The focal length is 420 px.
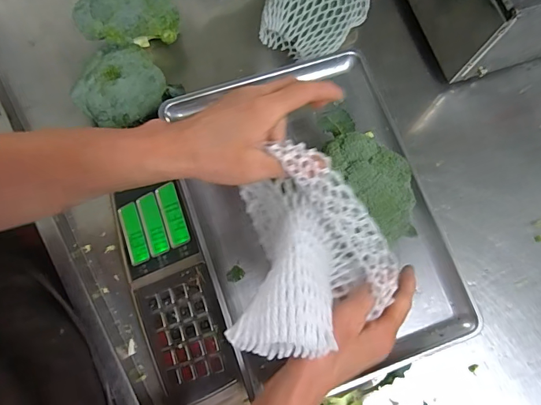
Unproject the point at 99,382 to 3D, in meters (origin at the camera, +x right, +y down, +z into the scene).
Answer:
(-0.168, 0.177, 0.409)

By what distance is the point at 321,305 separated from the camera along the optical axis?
274mm

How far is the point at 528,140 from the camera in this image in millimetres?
602

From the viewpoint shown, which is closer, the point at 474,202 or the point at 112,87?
the point at 112,87

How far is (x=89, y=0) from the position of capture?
0.515m

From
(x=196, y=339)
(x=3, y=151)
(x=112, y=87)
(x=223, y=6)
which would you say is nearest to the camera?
(x=3, y=151)

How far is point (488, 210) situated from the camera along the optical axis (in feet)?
1.886

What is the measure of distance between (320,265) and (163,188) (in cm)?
24.8

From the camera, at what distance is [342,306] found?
13.39 inches

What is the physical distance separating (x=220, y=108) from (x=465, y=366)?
1.468 feet

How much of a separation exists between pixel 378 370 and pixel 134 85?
0.423 meters

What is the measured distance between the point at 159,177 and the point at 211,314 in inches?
7.05

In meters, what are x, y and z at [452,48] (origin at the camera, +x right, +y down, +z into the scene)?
(0.266, -0.226, 0.612)

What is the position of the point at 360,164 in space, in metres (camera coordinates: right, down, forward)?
(0.080, -0.033, 0.369)

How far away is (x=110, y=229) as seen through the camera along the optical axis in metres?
0.522

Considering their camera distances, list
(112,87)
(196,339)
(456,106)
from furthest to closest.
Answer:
(456,106) > (112,87) > (196,339)

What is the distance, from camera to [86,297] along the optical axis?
48.3 centimetres

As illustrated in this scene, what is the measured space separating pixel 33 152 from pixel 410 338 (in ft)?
1.233

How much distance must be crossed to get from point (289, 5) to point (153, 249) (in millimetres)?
355

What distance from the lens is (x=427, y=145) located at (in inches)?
23.51

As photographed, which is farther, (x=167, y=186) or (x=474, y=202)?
(x=474, y=202)

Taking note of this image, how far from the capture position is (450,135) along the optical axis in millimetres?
604

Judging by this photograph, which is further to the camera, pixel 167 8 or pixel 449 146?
pixel 449 146
